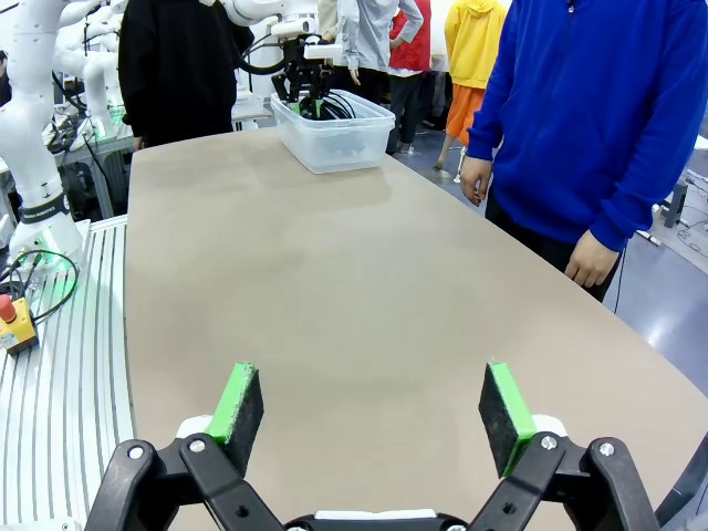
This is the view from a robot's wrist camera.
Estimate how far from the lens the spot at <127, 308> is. 45.7 centimetres
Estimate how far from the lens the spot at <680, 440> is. 31.3 centimetres
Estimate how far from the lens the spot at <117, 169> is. 229.6 centimetres
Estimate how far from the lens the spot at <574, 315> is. 48.4 centimetres
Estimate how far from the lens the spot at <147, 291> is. 48.6 centimetres
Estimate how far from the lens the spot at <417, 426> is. 35.2 centimetres
